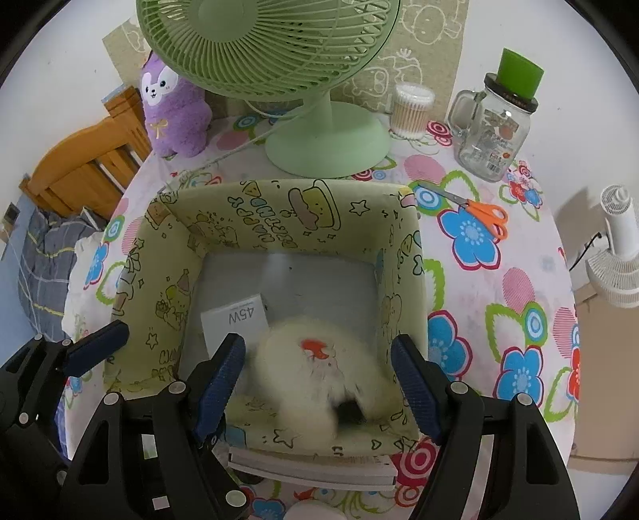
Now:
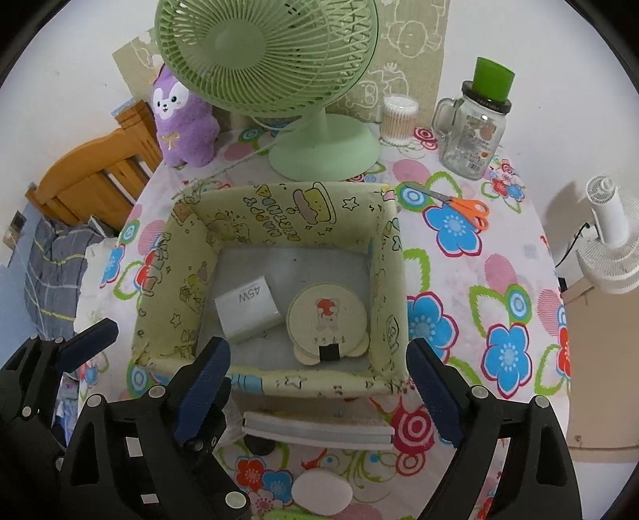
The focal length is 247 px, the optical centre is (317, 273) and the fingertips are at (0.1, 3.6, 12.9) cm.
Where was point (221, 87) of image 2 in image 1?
[206, 64]
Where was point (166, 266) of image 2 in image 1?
[138, 279]
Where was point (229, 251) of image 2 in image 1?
[215, 256]
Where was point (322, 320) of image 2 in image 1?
[321, 345]
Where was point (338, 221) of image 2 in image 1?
[342, 227]
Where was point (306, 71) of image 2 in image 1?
[308, 43]
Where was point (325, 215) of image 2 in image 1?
[327, 220]
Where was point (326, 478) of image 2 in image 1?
[320, 510]
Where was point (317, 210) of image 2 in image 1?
[318, 214]
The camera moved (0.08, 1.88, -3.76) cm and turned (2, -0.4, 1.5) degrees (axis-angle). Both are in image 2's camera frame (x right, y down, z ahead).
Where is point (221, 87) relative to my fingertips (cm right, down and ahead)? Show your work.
Same point in image 1: (206, 64)
Lens distortion: too large to triangulate
Estimated depth: about 17.4 cm
Right of the camera: about -9.4 cm
Down from the camera: about -18.1 cm
From the fingertips = (right, down, depth) - fingertips = (-9.4, -18.1, 17.4) - (0.1, 3.6, 12.9) = (-9.5, -21.7, 4.5) cm
Would the fingertips close on that exact spot? no
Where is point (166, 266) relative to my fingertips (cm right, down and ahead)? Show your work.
Same point in image 1: (138, 279)
Lens distortion: too large to triangulate
Estimated depth: about 18.4 cm
Right of the camera: about -13.1 cm
Down from the camera: about -0.7 cm
From the fingertips = (right, down, depth) - fingertips = (-13.1, -0.7, 18.4) - (0.1, 3.6, 12.9) = (-13.2, -4.3, 5.5) cm
Would the fingertips close on that exact spot? no
